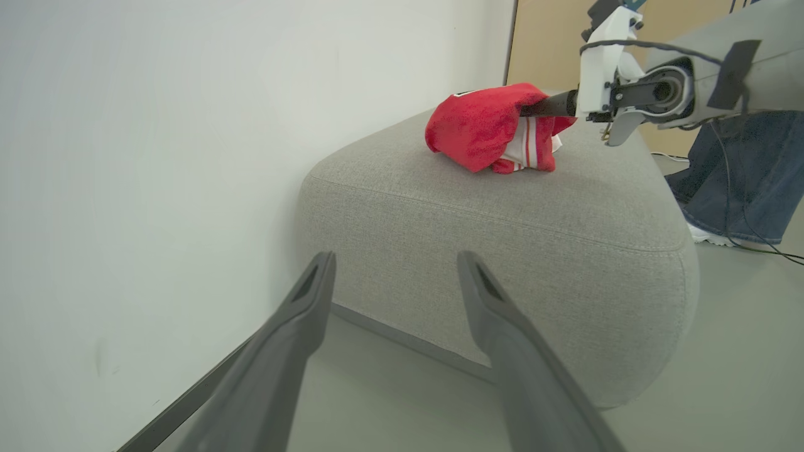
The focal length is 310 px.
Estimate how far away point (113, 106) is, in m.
0.299
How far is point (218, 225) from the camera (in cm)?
44.0
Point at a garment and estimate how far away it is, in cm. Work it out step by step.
Location: (475, 124)
Edge pixels: (497, 87), (502, 172)
Size in pixels = sqrt((502 - 497)**2 + (172 - 87)**2) = 85 px
Physical size ~ 10.8 cm
Depth = focal length * physical size / size in pixels = 310 * 10.8 / 85 = 39.4 cm
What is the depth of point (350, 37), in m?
0.569
